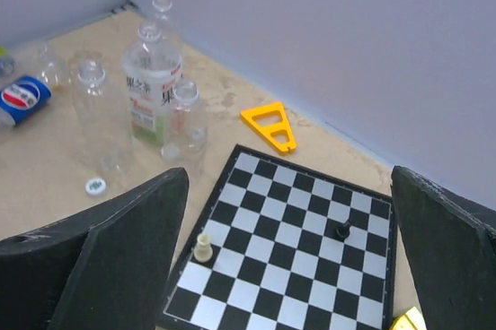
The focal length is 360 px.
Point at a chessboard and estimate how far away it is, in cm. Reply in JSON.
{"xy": [281, 280], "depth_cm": 50.4}
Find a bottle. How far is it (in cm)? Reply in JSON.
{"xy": [100, 105], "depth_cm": 47.5}
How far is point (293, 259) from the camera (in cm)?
52.8
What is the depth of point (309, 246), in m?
0.55
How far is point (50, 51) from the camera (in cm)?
68.2
